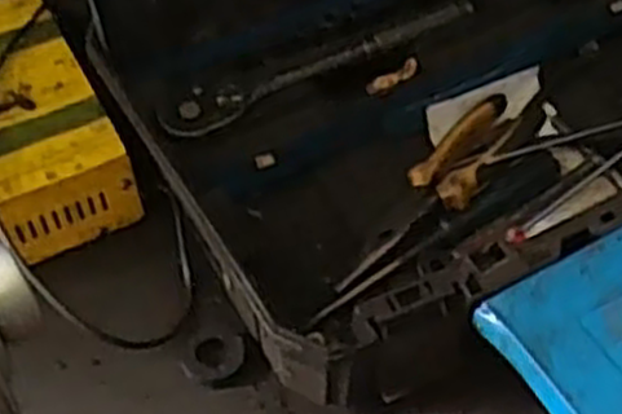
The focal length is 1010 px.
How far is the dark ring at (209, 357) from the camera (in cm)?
63.4
